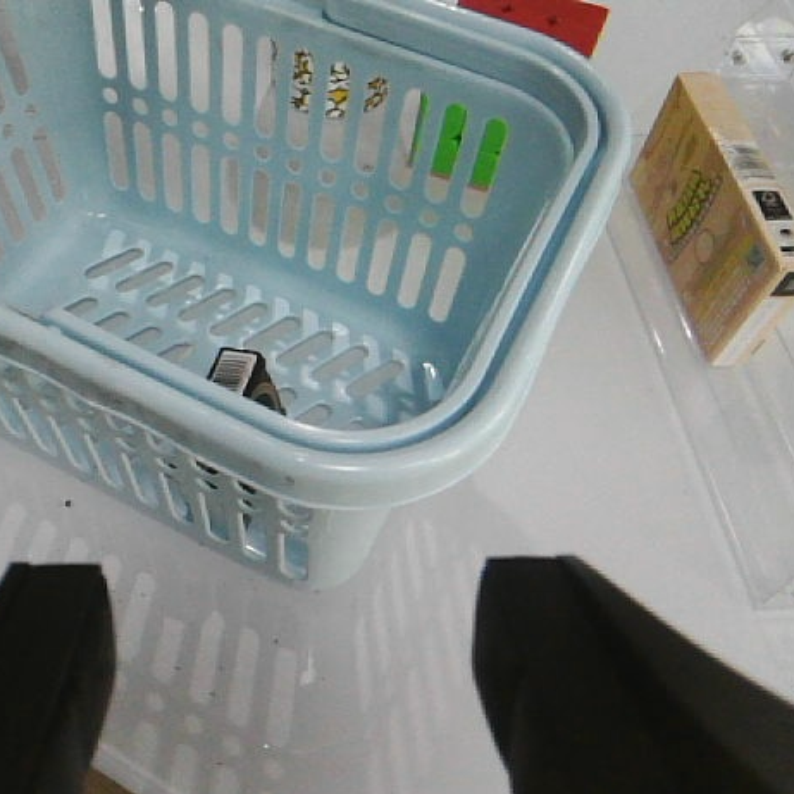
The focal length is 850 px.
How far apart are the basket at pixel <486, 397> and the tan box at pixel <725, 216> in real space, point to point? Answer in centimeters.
29.3cm.
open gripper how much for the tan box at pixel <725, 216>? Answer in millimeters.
82mm.
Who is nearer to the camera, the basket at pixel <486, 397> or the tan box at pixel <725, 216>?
The basket.
